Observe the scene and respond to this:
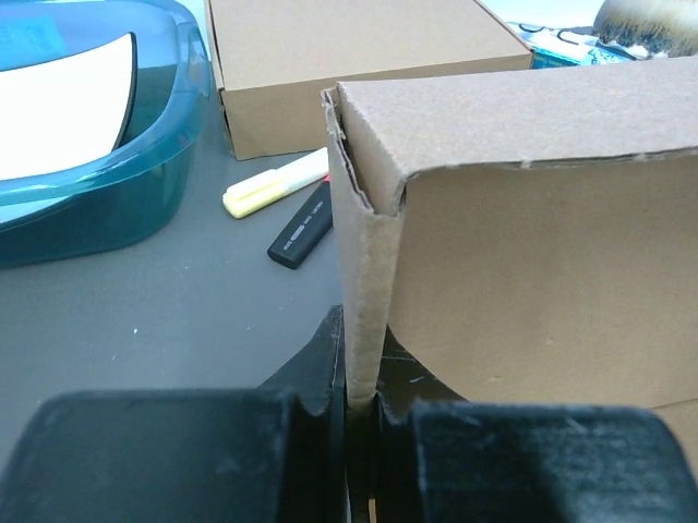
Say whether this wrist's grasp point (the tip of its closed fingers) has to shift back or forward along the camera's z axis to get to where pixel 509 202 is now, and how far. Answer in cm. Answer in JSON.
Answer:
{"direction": "back", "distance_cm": 1.8}

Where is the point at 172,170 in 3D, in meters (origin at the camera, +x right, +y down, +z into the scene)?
(-0.125, -0.063, 0.291)

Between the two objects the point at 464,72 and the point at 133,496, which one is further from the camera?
the point at 464,72

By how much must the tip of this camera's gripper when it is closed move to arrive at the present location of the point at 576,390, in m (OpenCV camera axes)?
(0.091, 0.034, 0.026)

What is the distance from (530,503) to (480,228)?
0.113 metres

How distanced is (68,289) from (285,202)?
15.4 cm

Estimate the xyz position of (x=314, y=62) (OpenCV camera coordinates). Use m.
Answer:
(-0.031, -0.156, 0.332)

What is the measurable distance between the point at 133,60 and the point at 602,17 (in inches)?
17.22

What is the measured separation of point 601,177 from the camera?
130mm

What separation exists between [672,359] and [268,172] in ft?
0.868

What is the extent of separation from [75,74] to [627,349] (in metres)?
0.427

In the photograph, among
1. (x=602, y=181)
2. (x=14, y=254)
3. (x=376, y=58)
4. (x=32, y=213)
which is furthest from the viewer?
(x=376, y=58)

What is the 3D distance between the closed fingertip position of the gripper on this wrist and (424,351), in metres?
0.028

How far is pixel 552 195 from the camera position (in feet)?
0.434

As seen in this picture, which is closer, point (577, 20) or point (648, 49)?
point (648, 49)

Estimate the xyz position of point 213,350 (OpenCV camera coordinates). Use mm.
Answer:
(-82, 51, 246)

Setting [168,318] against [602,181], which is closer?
[602,181]

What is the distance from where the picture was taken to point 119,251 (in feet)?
0.952

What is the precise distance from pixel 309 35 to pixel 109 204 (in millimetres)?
219

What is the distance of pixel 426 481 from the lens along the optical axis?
0.099 feet

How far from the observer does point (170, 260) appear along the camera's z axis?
286 mm

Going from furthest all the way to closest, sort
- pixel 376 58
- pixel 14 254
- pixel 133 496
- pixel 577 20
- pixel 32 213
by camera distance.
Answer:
pixel 577 20, pixel 376 58, pixel 14 254, pixel 32 213, pixel 133 496

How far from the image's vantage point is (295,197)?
324 millimetres

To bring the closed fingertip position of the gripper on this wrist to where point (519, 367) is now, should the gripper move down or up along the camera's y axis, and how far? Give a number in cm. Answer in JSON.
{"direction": "down", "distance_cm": 2.2}

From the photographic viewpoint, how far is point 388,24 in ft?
1.237

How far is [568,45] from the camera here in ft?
1.290

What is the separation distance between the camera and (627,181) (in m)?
0.132
